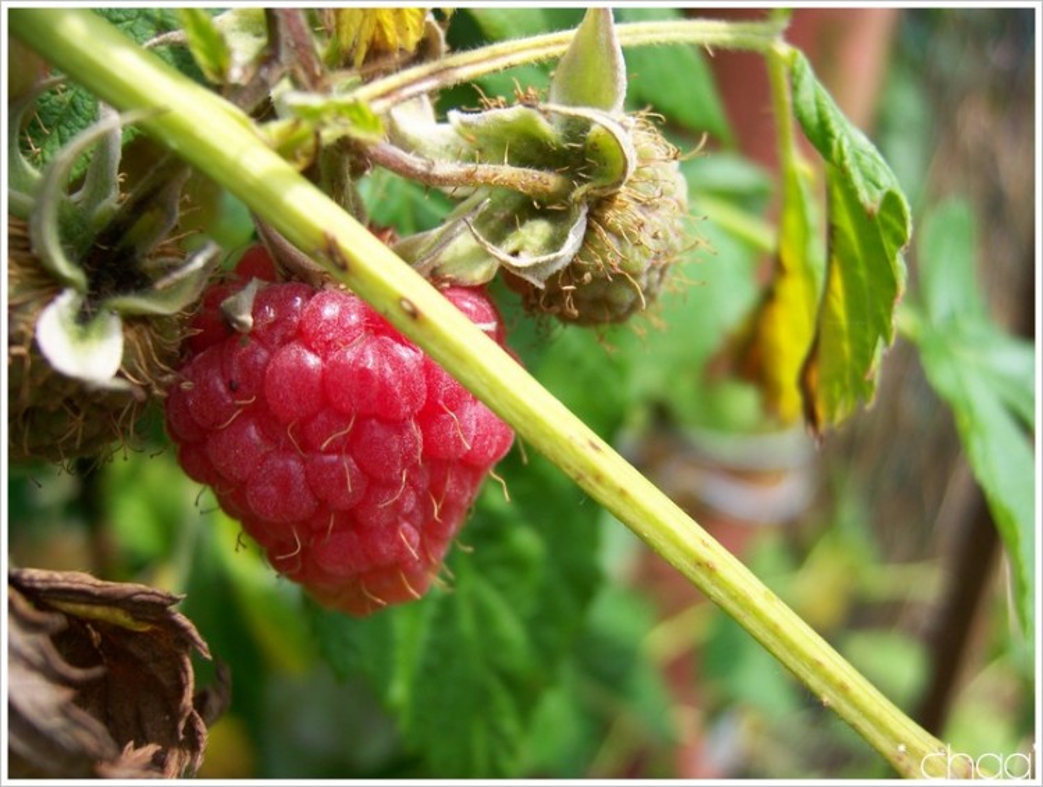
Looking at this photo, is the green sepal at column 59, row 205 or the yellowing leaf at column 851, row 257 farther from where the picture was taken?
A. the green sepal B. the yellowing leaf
B
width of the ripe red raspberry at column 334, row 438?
1.9 cm
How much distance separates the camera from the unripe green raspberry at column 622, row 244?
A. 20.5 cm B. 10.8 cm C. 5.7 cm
B
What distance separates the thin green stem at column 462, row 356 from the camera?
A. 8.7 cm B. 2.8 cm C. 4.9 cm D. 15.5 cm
A
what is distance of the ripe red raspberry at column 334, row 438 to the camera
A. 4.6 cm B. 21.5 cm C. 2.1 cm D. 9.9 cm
D
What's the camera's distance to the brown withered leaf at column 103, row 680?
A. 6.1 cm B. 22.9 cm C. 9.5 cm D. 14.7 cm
C
